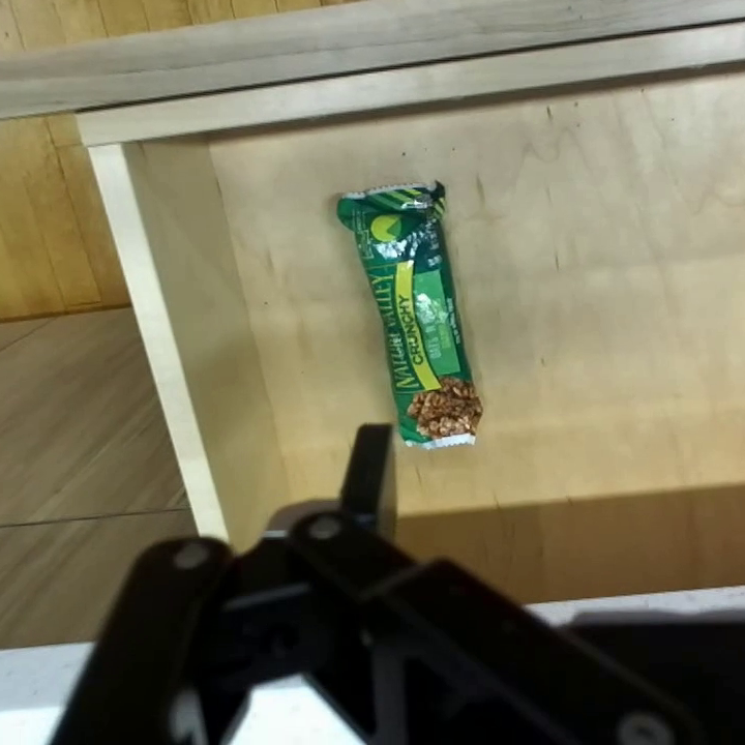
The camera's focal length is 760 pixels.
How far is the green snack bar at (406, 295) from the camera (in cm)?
36.3
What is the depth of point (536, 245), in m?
0.367
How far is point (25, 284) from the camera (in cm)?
111.8
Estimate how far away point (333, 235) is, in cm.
36.7
